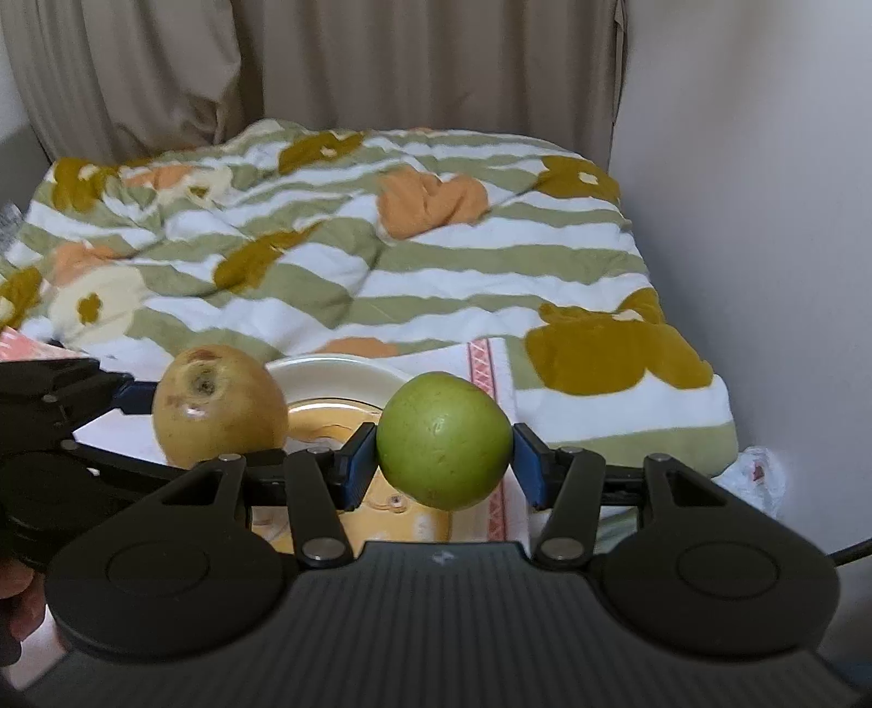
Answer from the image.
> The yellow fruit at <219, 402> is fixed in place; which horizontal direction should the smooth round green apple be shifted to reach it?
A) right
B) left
B) left
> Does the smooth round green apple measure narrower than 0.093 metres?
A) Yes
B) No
A) Yes
